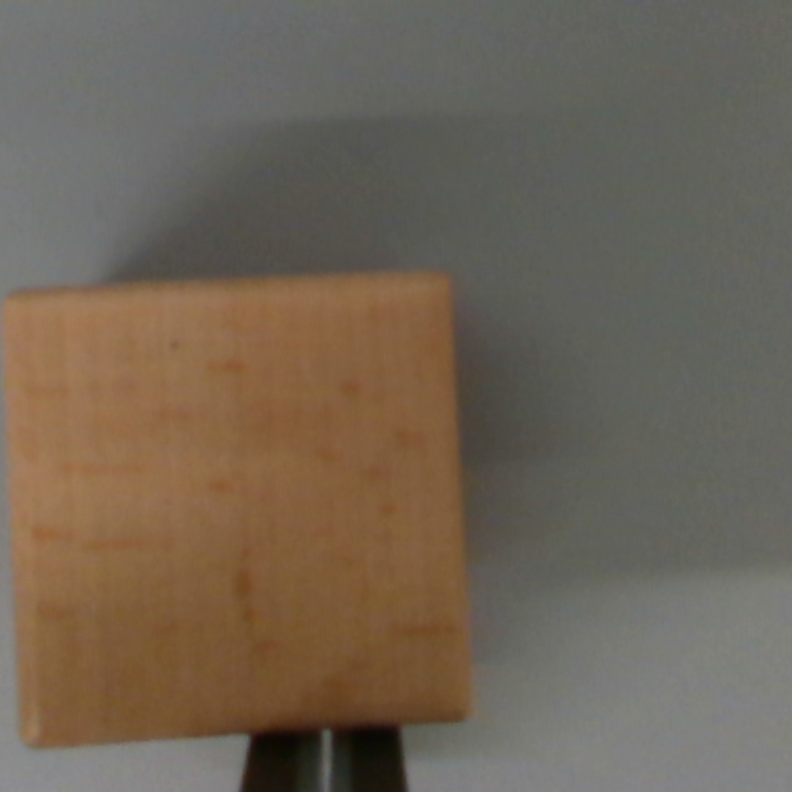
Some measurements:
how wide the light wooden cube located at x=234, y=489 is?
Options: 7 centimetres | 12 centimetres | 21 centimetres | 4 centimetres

4 centimetres

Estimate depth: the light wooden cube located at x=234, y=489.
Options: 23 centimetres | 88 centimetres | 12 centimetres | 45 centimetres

12 centimetres

